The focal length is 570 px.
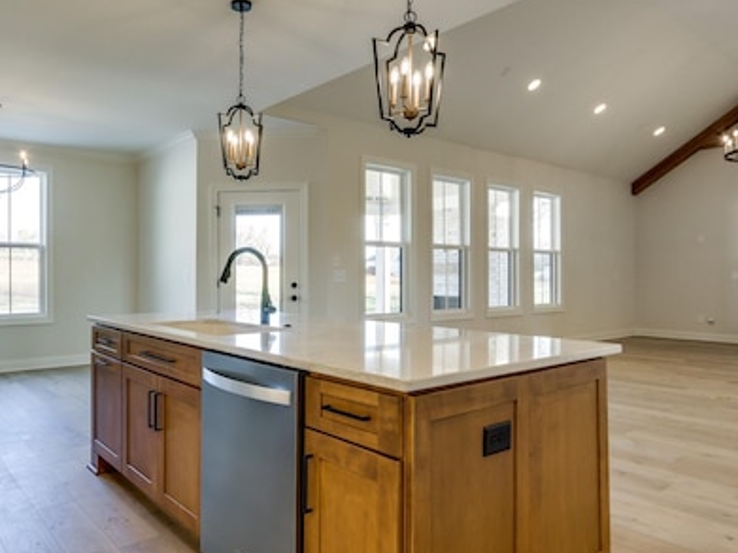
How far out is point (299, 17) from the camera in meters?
3.27

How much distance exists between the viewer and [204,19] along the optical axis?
3226 millimetres

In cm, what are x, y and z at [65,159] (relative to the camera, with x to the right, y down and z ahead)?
(-350, -135, 617)

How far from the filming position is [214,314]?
322 centimetres

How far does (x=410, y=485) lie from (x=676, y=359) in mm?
7250

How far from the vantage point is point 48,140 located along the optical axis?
5.80 metres

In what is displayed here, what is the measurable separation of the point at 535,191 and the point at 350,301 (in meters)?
3.75

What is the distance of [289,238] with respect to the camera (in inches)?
225

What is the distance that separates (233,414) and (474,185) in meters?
6.00

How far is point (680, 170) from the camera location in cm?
1000

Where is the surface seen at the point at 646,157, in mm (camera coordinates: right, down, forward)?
(4336, -1895, 9682)

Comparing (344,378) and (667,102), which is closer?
(344,378)

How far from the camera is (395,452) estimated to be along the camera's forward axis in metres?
1.44

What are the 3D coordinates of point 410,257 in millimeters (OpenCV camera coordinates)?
(437, -216, 6592)

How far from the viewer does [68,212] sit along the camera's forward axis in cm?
622

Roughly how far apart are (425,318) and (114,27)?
4514 mm

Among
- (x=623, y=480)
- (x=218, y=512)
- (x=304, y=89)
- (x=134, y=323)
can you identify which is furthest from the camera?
(x=304, y=89)

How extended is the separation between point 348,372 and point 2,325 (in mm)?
5766

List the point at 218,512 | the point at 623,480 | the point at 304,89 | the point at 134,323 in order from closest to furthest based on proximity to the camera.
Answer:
the point at 218,512 < the point at 134,323 < the point at 623,480 < the point at 304,89

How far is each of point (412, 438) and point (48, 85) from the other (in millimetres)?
4196

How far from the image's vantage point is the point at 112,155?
6530 mm

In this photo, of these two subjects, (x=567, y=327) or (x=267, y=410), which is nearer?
(x=267, y=410)

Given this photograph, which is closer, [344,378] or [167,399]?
[344,378]
